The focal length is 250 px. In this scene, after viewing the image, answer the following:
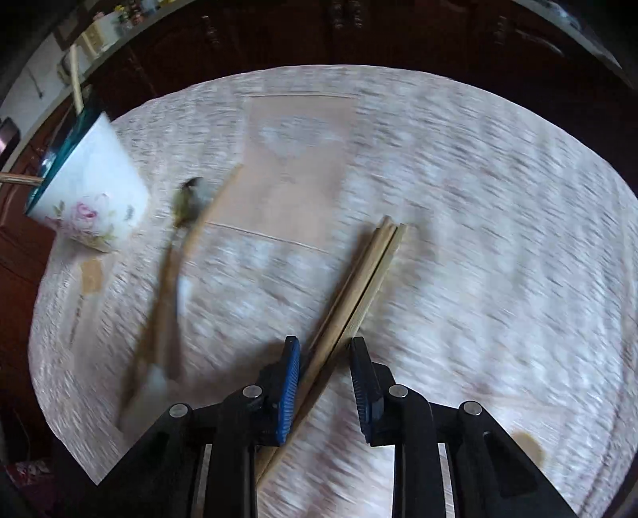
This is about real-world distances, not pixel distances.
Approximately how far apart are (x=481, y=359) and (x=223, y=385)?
146 mm

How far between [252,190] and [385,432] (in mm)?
171

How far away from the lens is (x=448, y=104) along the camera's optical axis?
130mm

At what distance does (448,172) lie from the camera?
0.141m

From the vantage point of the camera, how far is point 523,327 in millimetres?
110

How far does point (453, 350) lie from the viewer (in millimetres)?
115

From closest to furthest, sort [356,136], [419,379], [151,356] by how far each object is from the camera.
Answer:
1. [419,379]
2. [151,356]
3. [356,136]

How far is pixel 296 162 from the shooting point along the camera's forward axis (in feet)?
0.552

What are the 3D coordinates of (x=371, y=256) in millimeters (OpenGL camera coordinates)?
(28, 15, -134)

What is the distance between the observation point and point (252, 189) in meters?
0.169

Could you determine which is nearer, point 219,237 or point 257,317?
point 257,317

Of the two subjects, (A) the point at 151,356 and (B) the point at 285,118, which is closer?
(A) the point at 151,356

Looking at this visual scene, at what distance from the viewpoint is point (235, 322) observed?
137 millimetres

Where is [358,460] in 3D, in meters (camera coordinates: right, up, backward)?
(0.019, -0.091, -0.101)

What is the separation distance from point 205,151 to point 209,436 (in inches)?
8.90

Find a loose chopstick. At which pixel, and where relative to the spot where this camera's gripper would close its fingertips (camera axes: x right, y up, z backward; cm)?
[175,279], offset (-10.5, 4.0, -2.4)

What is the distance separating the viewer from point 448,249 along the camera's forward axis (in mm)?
134

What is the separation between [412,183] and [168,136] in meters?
0.253
